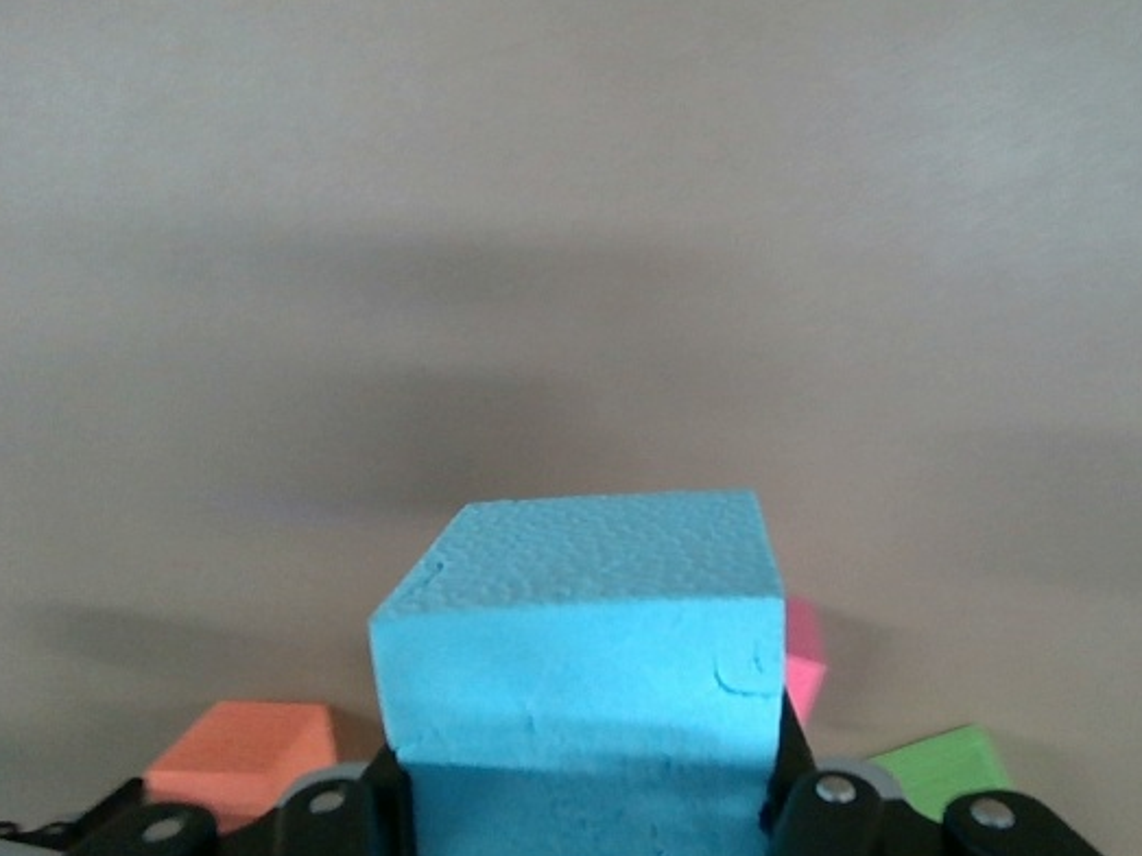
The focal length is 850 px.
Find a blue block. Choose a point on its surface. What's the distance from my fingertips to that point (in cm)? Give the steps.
Where the fingertips would meet: pixel (607, 706), depth ≈ 16.4 cm
Blue block: pixel (577, 651), depth ≈ 11.2 cm
Ahead = object depth − fingertip depth = 11.2 − 16.4 = -5.2 cm
Right of the fingertips ≈ -0.1 cm
Down from the fingertips ≈ -2.6 cm
Total distance = √(ahead² + right² + down²) = √((-5.2)² + (-0.1)² + (-2.6)²) = 5.8 cm
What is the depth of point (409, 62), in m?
0.361
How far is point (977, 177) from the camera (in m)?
0.348
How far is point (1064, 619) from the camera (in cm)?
38.7
